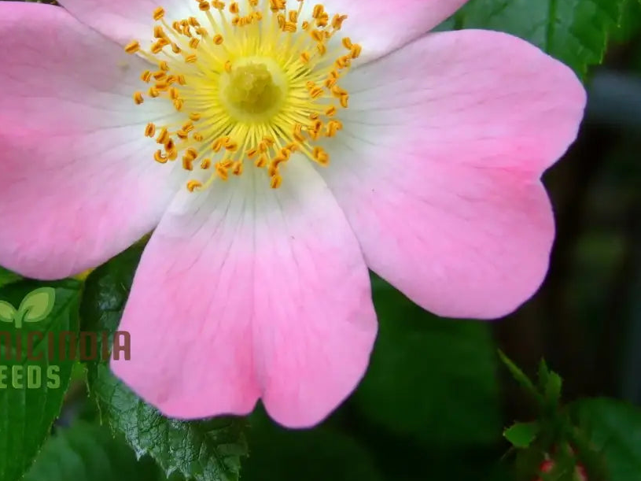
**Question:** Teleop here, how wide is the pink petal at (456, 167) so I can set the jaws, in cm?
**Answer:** roughly 2.0 cm

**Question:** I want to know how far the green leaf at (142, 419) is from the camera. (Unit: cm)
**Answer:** Maybe 10.0 cm.

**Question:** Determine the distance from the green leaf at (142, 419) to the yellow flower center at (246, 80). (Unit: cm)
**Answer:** Looks like 2.9 cm.

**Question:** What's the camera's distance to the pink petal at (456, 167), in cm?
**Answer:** Maybe 9.7 cm.

